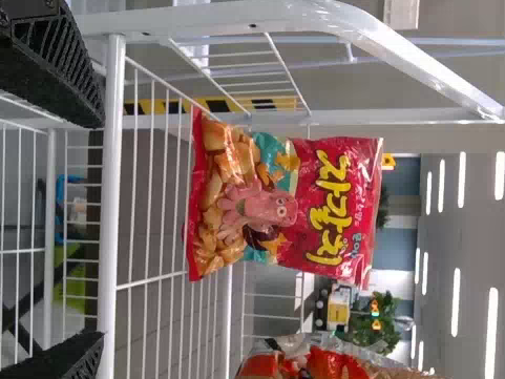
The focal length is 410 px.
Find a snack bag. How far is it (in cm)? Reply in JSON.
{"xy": [293, 204], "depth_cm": 41.6}
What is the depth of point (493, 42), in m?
1.160
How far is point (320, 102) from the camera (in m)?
1.512
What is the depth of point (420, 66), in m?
0.315
